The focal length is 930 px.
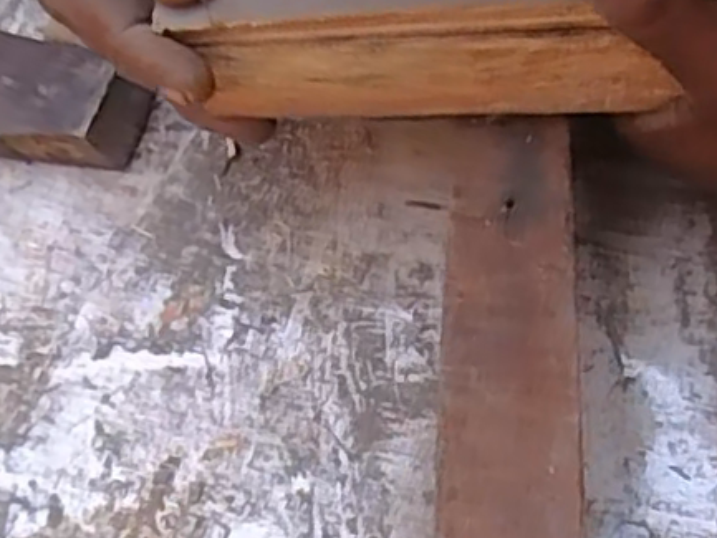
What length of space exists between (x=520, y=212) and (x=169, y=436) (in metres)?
0.146

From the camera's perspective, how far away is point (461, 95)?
0.881 ft

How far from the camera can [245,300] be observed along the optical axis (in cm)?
35.0

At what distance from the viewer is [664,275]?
32.9cm

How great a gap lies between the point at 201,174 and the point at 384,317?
9.4 centimetres

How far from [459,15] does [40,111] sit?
0.186 m

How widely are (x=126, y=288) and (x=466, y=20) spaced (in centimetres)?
17.8

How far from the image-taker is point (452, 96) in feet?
0.886

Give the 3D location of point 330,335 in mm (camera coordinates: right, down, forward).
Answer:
(-8, 23, 341)

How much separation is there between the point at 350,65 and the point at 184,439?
148 millimetres

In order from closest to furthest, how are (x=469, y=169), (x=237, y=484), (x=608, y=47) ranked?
(x=608, y=47), (x=469, y=169), (x=237, y=484)

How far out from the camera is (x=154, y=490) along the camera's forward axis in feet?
1.086

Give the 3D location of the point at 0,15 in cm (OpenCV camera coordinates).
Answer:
(-14.9, -10.8, 41.1)

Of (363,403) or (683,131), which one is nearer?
(683,131)

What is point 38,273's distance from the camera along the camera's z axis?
36.7cm

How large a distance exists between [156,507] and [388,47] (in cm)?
17.4

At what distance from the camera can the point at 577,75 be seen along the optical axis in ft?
0.833

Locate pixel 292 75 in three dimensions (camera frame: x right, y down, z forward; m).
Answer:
(-0.018, -0.055, 0.267)

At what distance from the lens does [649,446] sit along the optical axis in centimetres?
31.1

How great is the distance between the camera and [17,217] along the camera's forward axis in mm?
377

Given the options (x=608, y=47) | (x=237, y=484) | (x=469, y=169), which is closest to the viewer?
(x=608, y=47)

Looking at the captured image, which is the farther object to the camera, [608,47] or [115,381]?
[115,381]

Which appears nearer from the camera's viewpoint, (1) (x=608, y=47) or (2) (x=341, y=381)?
(1) (x=608, y=47)
